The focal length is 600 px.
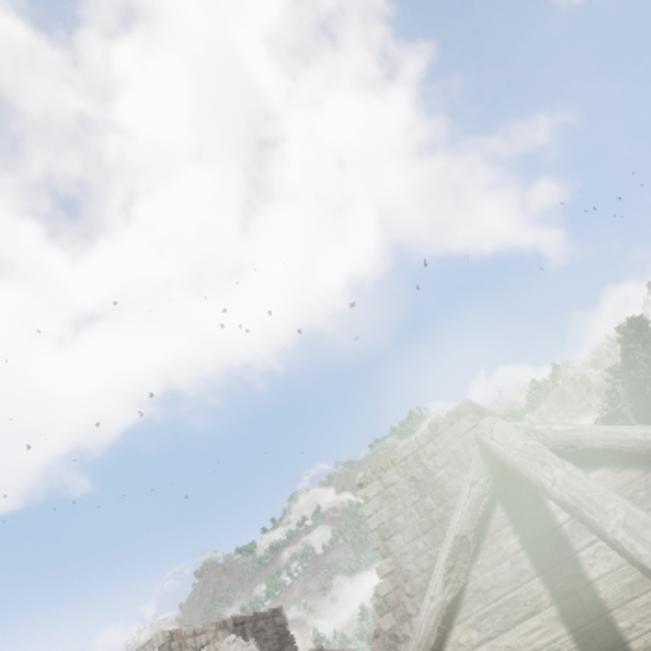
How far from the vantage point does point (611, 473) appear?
6.75 meters

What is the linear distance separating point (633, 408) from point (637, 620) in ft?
204

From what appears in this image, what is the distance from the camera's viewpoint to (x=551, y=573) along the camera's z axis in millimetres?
6963

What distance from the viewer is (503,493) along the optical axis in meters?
7.57

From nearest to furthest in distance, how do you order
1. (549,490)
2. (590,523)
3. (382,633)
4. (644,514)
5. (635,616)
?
(644,514) < (590,523) < (549,490) < (635,616) < (382,633)

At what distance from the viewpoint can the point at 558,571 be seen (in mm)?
6912

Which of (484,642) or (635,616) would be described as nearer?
(635,616)

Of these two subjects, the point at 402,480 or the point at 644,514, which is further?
the point at 402,480

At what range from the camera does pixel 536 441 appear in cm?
663

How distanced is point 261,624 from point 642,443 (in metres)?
20.9

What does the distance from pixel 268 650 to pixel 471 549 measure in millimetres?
18487

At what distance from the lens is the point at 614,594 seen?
645 cm

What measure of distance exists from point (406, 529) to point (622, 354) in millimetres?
48320

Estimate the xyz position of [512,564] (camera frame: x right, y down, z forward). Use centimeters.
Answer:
(243, 310, 730)

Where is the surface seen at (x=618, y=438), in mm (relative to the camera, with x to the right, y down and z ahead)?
(3491, 1356, 6623)

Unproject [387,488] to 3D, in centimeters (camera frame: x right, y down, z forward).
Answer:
(190, 478, 1699)

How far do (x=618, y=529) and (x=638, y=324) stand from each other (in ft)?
187

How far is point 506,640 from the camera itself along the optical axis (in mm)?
7153

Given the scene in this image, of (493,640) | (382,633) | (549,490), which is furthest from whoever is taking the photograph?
(382,633)

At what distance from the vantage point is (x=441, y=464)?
16.2m

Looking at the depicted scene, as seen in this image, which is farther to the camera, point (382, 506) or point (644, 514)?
point (382, 506)

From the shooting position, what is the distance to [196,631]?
21287mm

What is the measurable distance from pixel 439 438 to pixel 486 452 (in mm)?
9035
